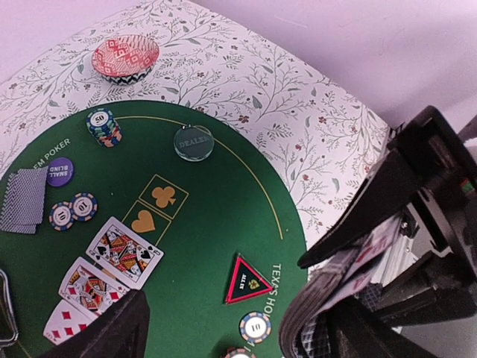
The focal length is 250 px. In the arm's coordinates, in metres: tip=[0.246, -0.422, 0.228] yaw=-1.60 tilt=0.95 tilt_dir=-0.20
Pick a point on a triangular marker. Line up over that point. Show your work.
Triangular marker: pixel (247, 285)
Where the gripper would land: (196, 300)
Offset right in the image ≈ 0.064 m
Offset up in the image ≈ 0.021 m
Image right, in the arm's axes = (cos(yaw), sin(yaw)) = (cos(-1.60), sin(-1.60)) = (-0.029, -1.000)
Image up, in the arm's axes = (-sin(yaw), cos(yaw)) = (1.000, -0.029)
Move = offset right * image right + offset up * image up = 0.064 * (-0.029, -1.000) + 0.021 * (1.000, -0.029) = (0.019, -0.065) m
Goal = tip + move = (0.246, -0.422) + (0.019, -0.065) = (0.265, -0.487) m
Length of the move = sqrt(0.019^2 + (-0.065)^2) = 0.068 m
Lined up before the move (within 0.02 m)? 0.068 >= 0.02, so no
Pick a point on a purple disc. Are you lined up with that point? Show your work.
Purple disc: pixel (60, 168)
Where the gripper would land: (196, 300)
Offset right in the image ≈ -0.210 m
Offset up in the image ≈ 0.156 m
Image right, in the arm's axes = (cos(yaw), sin(yaw)) = (cos(-1.60), sin(-1.60)) = (-0.029, -1.000)
Image up, in the arm's axes = (-sin(yaw), cos(yaw)) = (1.000, -0.029)
Move = offset right * image right + offset up * image up = -0.210 * (-0.029, -1.000) + 0.156 * (1.000, -0.029) = (0.162, 0.205) m
Goal = tip + move = (0.246, -0.422) + (0.162, 0.205) = (0.408, -0.217) m
Length of the move = sqrt(0.162^2 + 0.205^2) = 0.261 m
Lined up (within 0.02 m)? 0.261 >= 0.02, so no
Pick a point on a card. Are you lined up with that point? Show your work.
Card: pixel (118, 249)
Where the gripper would land: (196, 300)
Offset right in the image ≈ -0.100 m
Offset up in the image ≈ 0.054 m
Image right, in the arm's axes = (cos(yaw), sin(yaw)) = (cos(-1.60), sin(-1.60)) = (-0.029, -1.000)
Image up, in the arm's axes = (-sin(yaw), cos(yaw)) = (1.000, -0.029)
Move = offset right * image right + offset up * image up = -0.100 * (-0.029, -1.000) + 0.054 * (1.000, -0.029) = (0.057, 0.098) m
Goal = tip + move = (0.246, -0.422) + (0.057, 0.098) = (0.303, -0.324) m
Length of the move = sqrt(0.057^2 + 0.098^2) = 0.113 m
Lined up (within 0.02 m)? 0.113 >= 0.02, so no
